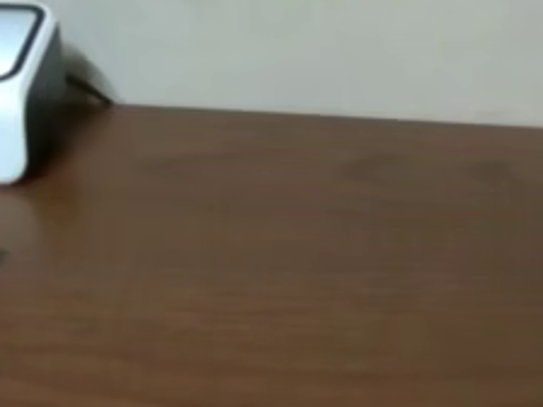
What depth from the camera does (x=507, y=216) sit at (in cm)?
48.3

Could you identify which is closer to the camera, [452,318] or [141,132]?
[452,318]

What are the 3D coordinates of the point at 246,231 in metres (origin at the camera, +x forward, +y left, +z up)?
(0.470, 0.014, -0.017)

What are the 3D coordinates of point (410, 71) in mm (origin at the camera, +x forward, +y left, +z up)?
(599, -107, 101)

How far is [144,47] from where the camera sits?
61.6cm

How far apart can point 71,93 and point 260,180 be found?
0.676 feet

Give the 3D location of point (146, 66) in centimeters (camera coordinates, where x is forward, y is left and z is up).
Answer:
(62.4, 9.7, 10.7)

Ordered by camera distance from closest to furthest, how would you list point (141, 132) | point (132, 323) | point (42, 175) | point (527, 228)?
point (132, 323), point (527, 228), point (42, 175), point (141, 132)

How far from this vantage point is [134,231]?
47.1 cm

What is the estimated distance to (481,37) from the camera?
0.58 meters

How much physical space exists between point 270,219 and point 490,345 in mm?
163

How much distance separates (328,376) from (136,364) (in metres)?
0.09

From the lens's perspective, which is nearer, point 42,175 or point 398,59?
point 42,175

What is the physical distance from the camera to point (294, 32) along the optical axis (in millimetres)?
595

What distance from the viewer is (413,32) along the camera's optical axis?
584mm

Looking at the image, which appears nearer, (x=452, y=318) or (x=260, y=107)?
(x=452, y=318)

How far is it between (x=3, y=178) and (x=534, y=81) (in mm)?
387

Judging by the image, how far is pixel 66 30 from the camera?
24.27 inches

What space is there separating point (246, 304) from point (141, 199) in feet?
0.43

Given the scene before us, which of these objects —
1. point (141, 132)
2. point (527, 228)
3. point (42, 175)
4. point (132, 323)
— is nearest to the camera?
point (132, 323)

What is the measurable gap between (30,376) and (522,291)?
0.25m

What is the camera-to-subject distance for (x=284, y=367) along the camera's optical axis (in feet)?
1.20

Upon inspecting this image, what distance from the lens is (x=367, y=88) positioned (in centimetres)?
61.0
